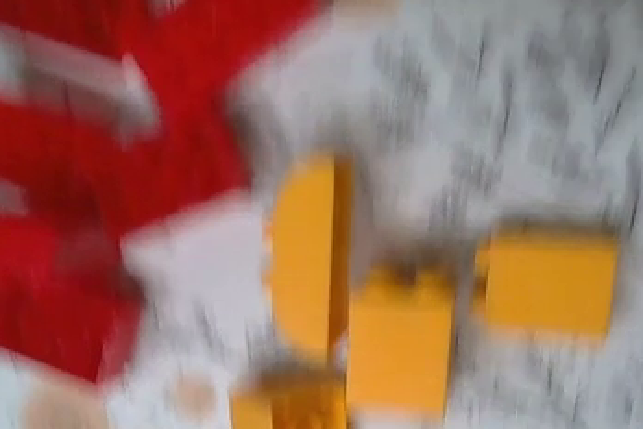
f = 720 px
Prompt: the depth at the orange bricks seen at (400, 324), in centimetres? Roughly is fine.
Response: about 22 cm

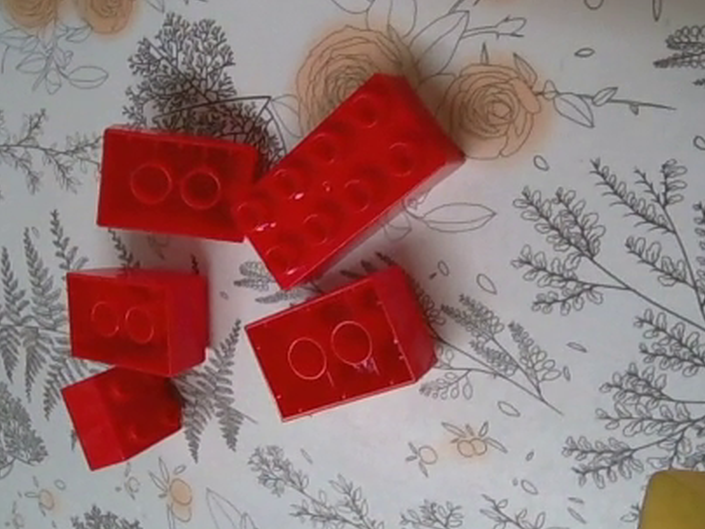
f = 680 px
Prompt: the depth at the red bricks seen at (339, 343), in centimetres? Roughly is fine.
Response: about 20 cm

